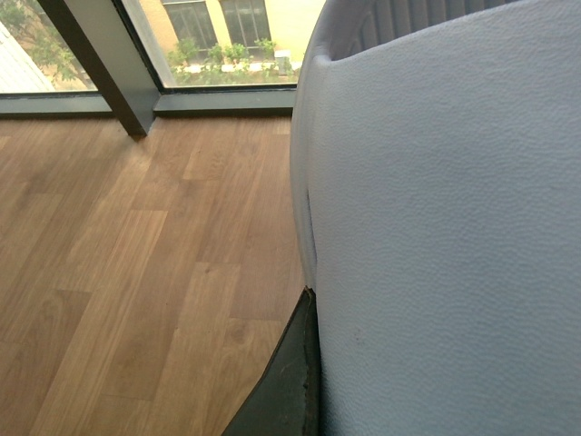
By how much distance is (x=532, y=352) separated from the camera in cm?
5.9

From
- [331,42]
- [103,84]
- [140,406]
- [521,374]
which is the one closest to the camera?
[521,374]

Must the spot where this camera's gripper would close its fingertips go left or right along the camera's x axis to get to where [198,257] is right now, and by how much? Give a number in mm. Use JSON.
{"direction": "left", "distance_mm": 207}

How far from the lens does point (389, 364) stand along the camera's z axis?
0.212 ft

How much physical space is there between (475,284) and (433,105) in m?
0.031

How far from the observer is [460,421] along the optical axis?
2.34 inches

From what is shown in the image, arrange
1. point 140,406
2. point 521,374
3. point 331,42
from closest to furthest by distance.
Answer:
point 521,374 < point 331,42 < point 140,406

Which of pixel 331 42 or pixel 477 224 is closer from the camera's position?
pixel 477 224

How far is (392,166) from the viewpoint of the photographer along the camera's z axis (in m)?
0.065

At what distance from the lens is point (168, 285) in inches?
29.92

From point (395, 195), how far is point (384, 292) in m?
0.018

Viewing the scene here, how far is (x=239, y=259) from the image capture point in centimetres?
77.1

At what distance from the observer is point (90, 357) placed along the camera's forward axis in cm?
69.7

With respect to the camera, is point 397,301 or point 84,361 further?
point 84,361

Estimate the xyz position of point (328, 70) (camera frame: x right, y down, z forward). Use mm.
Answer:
(8, -33, 78)

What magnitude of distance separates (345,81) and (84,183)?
1.068 m

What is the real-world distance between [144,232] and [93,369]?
0.310m

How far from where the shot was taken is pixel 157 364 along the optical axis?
0.665 m

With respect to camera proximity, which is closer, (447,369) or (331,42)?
(447,369)

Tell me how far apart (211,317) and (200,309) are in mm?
33

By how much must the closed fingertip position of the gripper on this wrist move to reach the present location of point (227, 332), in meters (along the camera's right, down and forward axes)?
(-0.125, 0.187, 0.576)

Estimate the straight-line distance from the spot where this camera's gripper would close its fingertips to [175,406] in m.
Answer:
0.629

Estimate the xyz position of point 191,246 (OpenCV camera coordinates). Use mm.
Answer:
(-219, 55, 809)

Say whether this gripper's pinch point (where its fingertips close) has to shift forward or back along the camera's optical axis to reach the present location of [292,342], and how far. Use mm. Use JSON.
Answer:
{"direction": "back", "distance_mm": 30}

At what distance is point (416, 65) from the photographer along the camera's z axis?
6.4 cm

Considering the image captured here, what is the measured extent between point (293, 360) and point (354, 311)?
0.049 feet

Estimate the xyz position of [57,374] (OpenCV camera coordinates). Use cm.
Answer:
(-44.5, 29.3, 68.9)
